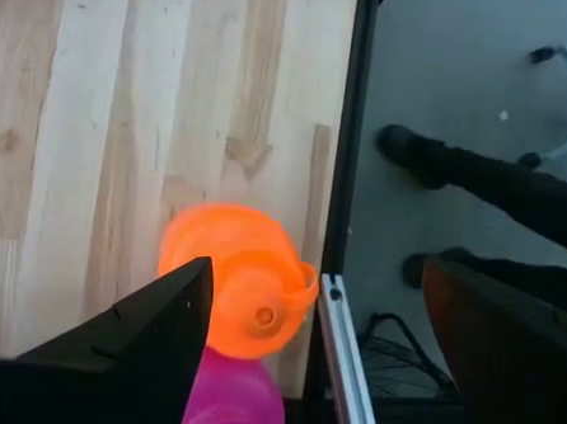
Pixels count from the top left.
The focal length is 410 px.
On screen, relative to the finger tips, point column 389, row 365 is lower.
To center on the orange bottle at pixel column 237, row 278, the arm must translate left.
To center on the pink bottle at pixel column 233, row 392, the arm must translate left.
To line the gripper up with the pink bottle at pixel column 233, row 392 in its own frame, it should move 3.6 centimetres to the left and 10.6 centimetres down.
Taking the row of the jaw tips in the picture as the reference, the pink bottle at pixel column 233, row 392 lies below it.
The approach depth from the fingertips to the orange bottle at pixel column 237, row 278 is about 3.9 centimetres.
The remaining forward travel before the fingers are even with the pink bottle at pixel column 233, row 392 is 6.3 centimetres.
